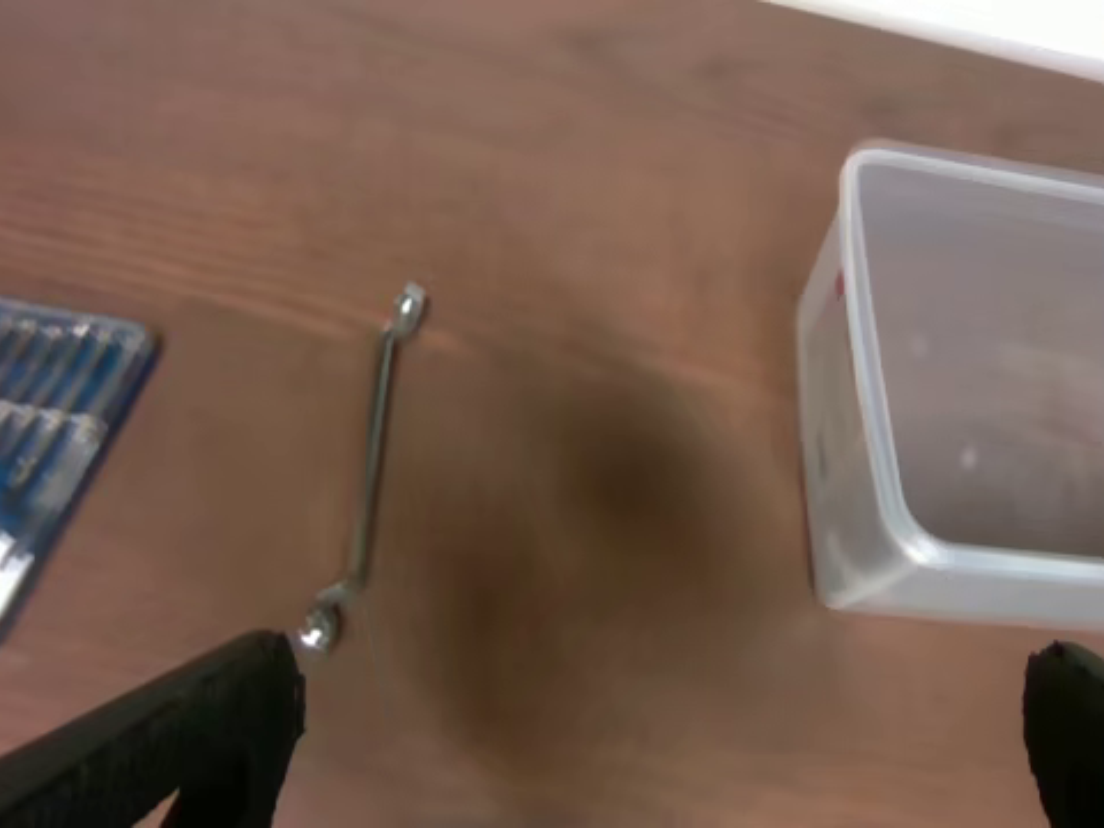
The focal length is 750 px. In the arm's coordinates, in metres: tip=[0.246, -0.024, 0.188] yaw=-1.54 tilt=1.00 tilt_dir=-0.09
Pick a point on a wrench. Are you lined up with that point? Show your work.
Wrench: at (320, 631)
Spot straight below the gripper: (557, 789)
Offset right in the picture ≈ -0.091 m
Offset up in the picture ≈ 0.049 m
Picture right, in the arm's axes = (cos(yaw), sin(yaw)) = (cos(-1.54), sin(-1.54)) = (0.031, -1.000)
Picture up, in the arm's axes = (-sin(yaw), cos(yaw)) = (1.000, 0.031)
Move = offset right * picture right + offset up * picture up = -0.091 * (0.031, -1.000) + 0.049 * (1.000, 0.031) = (0.046, 0.093) m
Goal = tip + move = (0.246, -0.024) + (0.046, 0.093) = (0.292, 0.069) m
Distance to move = sqrt(0.046^2 + 0.093^2) = 0.104 m
Lined up (within 0.02 m)? 0.104 >= 0.02, so no
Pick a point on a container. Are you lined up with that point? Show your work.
Container: at (1098, 346)
Spot straight below the gripper: (557, 789)
Offset right in the picture ≈ 0.283 m
Offset up in the picture ≈ 0.228 m
Picture right, in the arm's axes = (cos(yaw), sin(yaw)) = (cos(-1.54), sin(-1.54)) = (0.031, -1.000)
Picture up, in the arm's axes = (-sin(yaw), cos(yaw)) = (1.000, 0.031)
Move = offset right * picture right + offset up * picture up = 0.283 * (0.031, -1.000) + 0.228 * (1.000, 0.031) = (0.237, -0.276) m
Goal = tip + move = (0.246, -0.024) + (0.237, -0.276) = (0.483, -0.300) m
Distance to move = sqrt(0.237^2 + (-0.276)^2) = 0.364 m
Lined up (within 0.02 m)? 0.364 >= 0.02, so no
